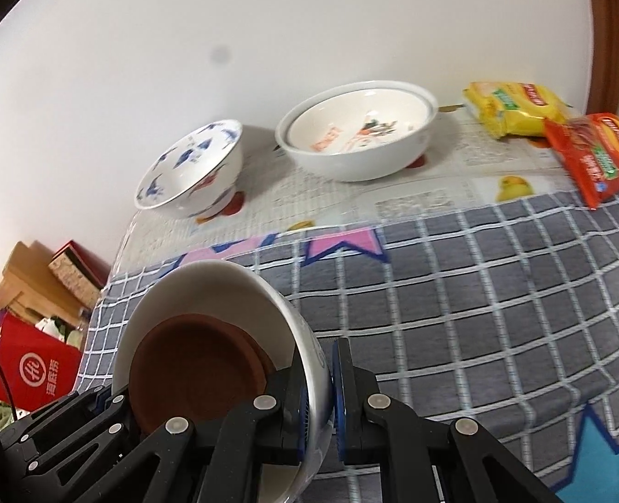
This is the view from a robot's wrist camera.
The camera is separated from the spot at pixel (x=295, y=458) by 6.2cm.
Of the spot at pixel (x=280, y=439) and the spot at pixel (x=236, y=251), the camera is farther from the spot at pixel (x=236, y=251).
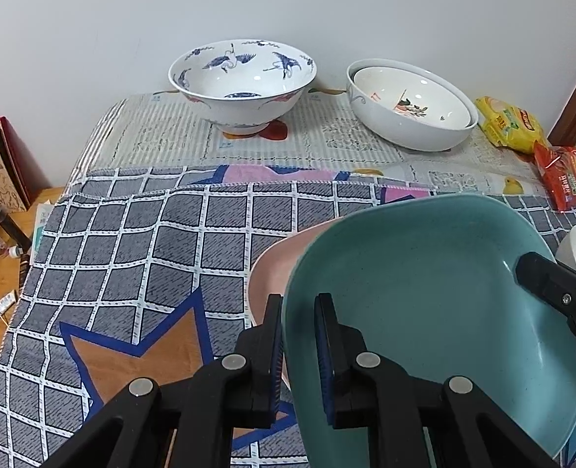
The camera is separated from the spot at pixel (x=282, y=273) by 23.6cm.
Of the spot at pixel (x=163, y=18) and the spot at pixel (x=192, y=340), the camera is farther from the spot at pixel (x=163, y=18).
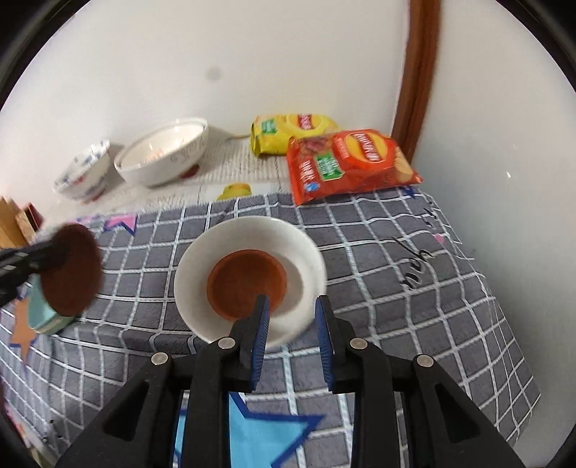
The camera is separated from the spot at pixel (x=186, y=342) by 18.0cm.
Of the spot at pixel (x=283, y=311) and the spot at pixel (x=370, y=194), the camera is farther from the spot at pixel (x=370, y=194).
